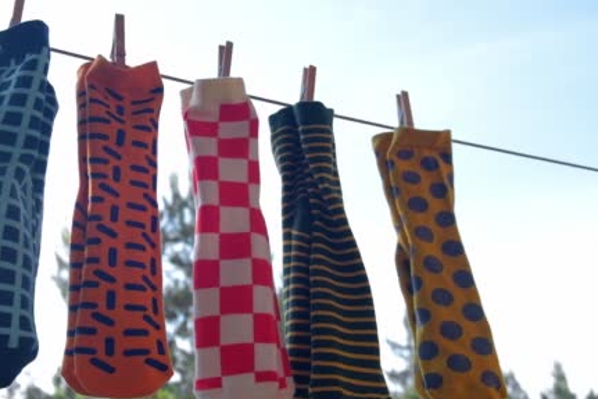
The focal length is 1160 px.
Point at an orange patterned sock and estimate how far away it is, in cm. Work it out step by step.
Position in the image: (121, 238)
Endpoints: (121, 396), (124, 68)
Size in the image = √((124 − 121)² + (396 − 68)²) = 328 px
Actual size ≈ 33.7 cm
Depth = focal length × actual size / size in the image = 1160 × 33.7 / 328 = 119.2 cm
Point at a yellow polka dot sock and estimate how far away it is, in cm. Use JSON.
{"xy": [441, 278], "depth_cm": 136.0}
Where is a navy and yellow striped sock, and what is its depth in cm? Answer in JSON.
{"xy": [339, 288], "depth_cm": 130.3}
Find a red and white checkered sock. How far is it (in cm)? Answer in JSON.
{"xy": [232, 259], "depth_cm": 123.8}
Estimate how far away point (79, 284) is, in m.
1.20
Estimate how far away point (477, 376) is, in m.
1.31
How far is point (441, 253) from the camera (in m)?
1.38
